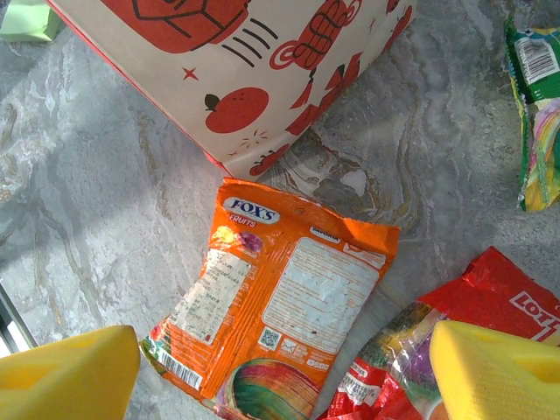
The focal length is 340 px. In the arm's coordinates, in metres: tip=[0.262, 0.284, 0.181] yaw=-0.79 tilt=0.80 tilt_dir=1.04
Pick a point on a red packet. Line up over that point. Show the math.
Red packet: pixel (490, 297)
Where the gripper would land: (338, 330)
Error right in the picture ≈ 0.085 m
Error up in the picture ≈ 0.016 m
Picture right, in the arm's axes = (cos(yaw), sin(yaw)) = (cos(-0.79), sin(-0.79)) = (0.704, -0.710)
Picture up, in the arm's axes = (-sin(yaw), cos(yaw)) = (0.710, 0.704)
Move = error right · picture right + error up · picture up = 0.085 · (0.704, -0.710) + 0.016 · (0.710, 0.704) = (0.071, -0.049) m
New position = tip + move = (0.262, 0.284) + (0.071, -0.049) = (0.333, 0.235) m
Distance to move = √(0.071² + (-0.049)²) = 0.086 m
Lined up to begin with (within 0.02 m)? 0.086 ≥ 0.02, so no
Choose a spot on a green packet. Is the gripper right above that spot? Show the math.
Green packet: pixel (538, 114)
Where the gripper would land: (338, 330)
Error right in the picture ≈ 0.132 m
Error up in the picture ≈ 0.125 m
Picture right, in the arm's axes = (cos(yaw), sin(yaw)) = (cos(-0.79), sin(-0.79)) = (0.704, -0.710)
Picture up, in the arm's axes = (-sin(yaw), cos(yaw)) = (0.710, 0.704)
Move = error right · picture right + error up · picture up = 0.132 · (0.704, -0.710) + 0.125 · (0.710, 0.704) = (0.182, -0.006) m
New position = tip + move = (0.262, 0.284) + (0.182, -0.006) = (0.444, 0.278) m
Distance to move = √(0.182² + (-0.006)²) = 0.182 m
Lined up (within 0.02 m)? 0.182 ≥ 0.02, so no
